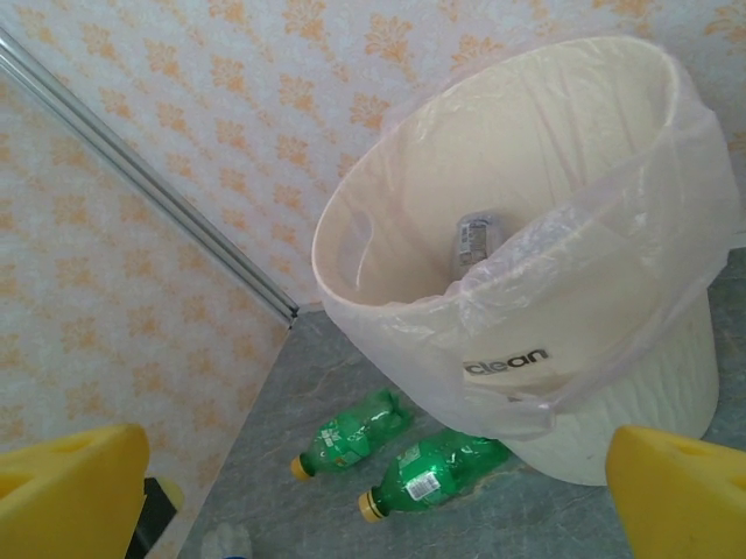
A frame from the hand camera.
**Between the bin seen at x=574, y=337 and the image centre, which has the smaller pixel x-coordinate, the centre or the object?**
The centre

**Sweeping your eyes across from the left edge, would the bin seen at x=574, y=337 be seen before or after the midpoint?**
After

